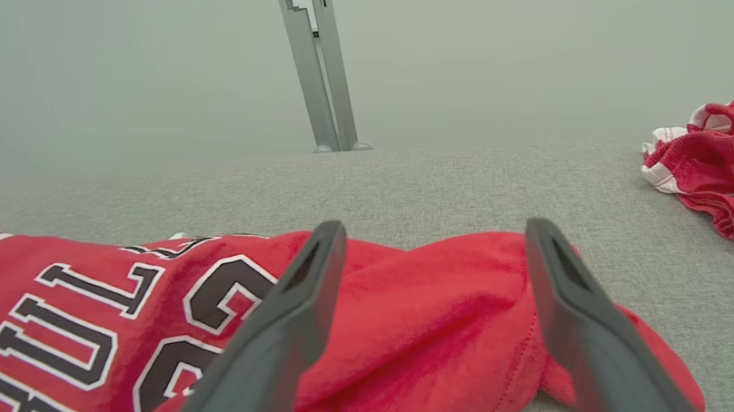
the spot at (x=287, y=86) depth value (m) = 0.767
the spot at (x=147, y=198) depth value (m) = 0.430
the spot at (x=37, y=329) depth value (m) = 0.217
the spot at (x=355, y=93) depth value (m) = 0.755
the spot at (x=58, y=100) depth value (m) = 0.838
the spot at (x=382, y=84) depth value (m) = 0.737
the spot at (x=599, y=351) depth estimate (m) = 0.070
est. distance the spot at (x=599, y=351) to the spot at (x=147, y=198) (m) = 0.432
